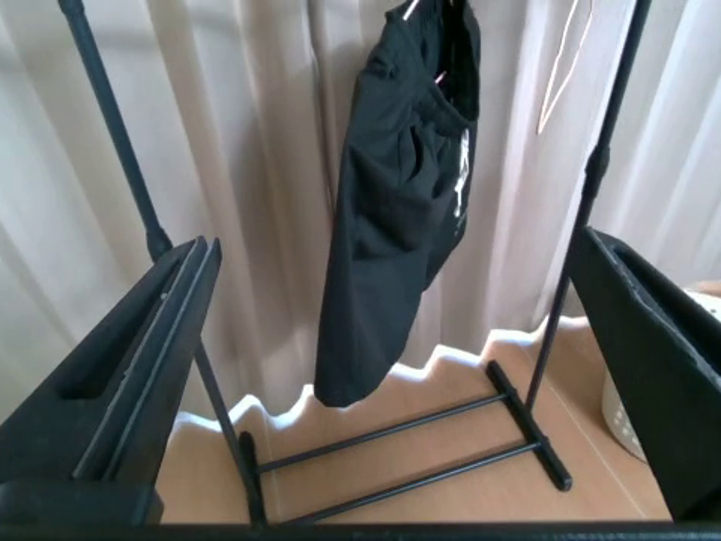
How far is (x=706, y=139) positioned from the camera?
4.126 ft

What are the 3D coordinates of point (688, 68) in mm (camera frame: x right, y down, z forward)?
(741, -456, 1092)

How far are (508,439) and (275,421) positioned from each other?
2.197ft

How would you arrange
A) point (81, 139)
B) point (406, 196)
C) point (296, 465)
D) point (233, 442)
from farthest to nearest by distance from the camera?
1. point (296, 465)
2. point (233, 442)
3. point (81, 139)
4. point (406, 196)

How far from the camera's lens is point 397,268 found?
27.65 inches

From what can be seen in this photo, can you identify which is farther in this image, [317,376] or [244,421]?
[244,421]

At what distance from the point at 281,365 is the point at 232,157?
0.625m

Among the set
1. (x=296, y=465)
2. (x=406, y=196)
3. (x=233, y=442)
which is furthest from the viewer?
(x=296, y=465)

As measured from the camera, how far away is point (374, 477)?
4.279 ft

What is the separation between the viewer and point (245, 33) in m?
0.805

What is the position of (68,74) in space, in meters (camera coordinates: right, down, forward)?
(-0.453, -0.304, 0.751)

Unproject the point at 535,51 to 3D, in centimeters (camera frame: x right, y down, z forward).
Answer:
(33.4, -41.6, 92.5)

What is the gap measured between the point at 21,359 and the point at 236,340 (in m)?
0.471

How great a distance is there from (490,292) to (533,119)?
0.521 metres

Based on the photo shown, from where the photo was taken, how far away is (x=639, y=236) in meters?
1.425

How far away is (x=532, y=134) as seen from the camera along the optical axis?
1.066 m

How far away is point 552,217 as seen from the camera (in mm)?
1259

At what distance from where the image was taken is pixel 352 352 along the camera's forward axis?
66.1cm

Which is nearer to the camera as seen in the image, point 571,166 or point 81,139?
point 81,139

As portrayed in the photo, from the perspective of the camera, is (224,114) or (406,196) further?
(224,114)

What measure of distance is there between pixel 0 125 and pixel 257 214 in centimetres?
45.2

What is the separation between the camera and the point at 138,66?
77.9 cm

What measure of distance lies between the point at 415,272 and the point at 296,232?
1.406 ft
